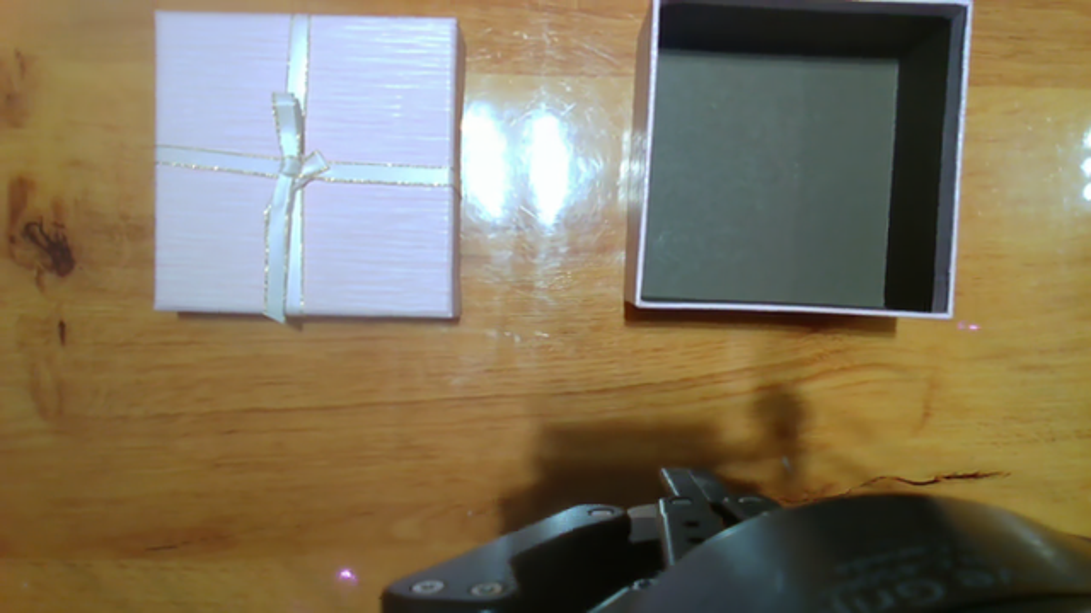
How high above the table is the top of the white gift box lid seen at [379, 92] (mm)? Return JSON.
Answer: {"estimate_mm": 35}
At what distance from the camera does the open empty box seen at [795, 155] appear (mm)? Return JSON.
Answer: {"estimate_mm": 421}
